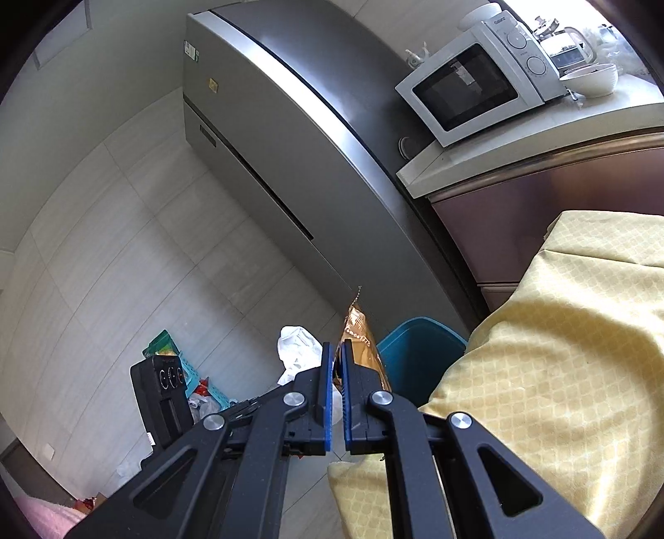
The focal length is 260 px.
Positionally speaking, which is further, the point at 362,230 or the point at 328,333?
the point at 328,333

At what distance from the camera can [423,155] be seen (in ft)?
2.093

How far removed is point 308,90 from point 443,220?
503 mm

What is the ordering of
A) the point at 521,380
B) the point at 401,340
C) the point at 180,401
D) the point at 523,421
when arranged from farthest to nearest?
1. the point at 401,340
2. the point at 180,401
3. the point at 521,380
4. the point at 523,421

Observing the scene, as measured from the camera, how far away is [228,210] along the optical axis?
4.279ft

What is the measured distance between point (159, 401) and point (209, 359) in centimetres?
124.1

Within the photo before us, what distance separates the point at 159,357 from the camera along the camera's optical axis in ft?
0.610

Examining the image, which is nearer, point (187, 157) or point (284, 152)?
point (284, 152)

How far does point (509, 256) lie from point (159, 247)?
152.8 centimetres

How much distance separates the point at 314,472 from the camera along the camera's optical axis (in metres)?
1.022

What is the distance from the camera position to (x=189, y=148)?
118.6cm

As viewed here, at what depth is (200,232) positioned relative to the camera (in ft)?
4.074

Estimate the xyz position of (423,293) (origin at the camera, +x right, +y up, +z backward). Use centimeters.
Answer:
(28.5, -1.9, -77.3)

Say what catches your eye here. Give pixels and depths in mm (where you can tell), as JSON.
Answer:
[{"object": "bronze foil snack wrapper", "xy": [360, 336]}, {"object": "bin", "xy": [415, 344], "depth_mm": 433}, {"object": "tissue", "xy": [294, 348], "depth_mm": 245}]

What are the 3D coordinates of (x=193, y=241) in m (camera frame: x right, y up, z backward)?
(-0.765, 0.248, -1.226)

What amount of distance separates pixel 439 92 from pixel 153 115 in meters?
1.660

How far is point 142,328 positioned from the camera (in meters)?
1.086

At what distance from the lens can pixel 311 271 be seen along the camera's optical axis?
52.10 inches
